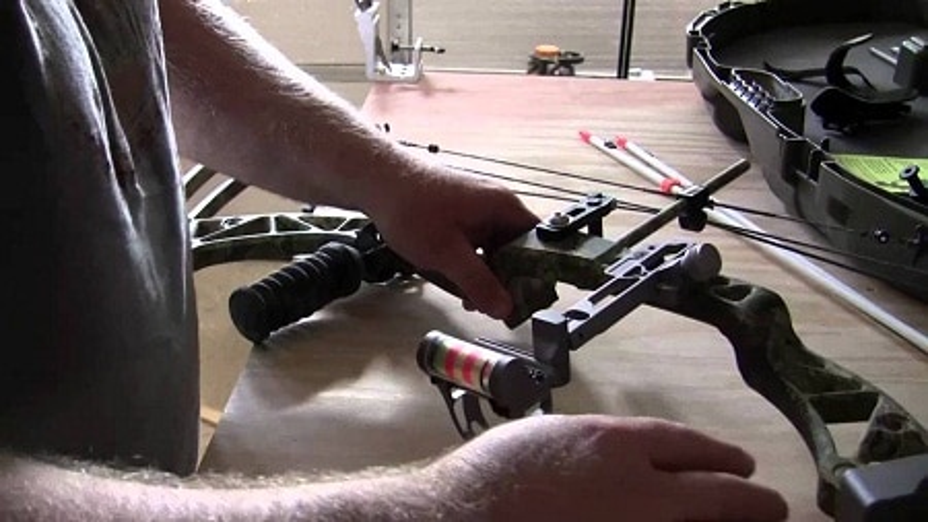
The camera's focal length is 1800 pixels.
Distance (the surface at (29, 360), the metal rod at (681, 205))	0.63m
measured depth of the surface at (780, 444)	1.41m
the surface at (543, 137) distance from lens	1.99m
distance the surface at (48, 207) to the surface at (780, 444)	0.59m
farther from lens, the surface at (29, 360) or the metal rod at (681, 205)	the metal rod at (681, 205)
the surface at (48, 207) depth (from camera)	1.21m
